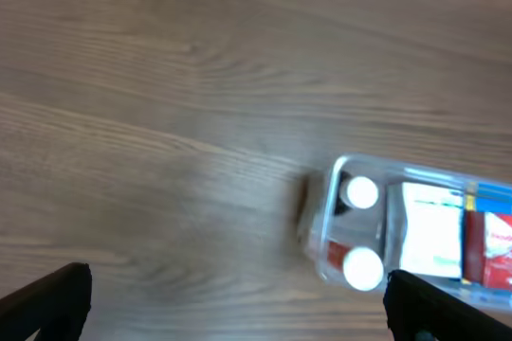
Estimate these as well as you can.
Which way should I jog the tool to line it up with the red box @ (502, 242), left or right?
right
i need the depth for the red box
No need to be exact.
14 inches
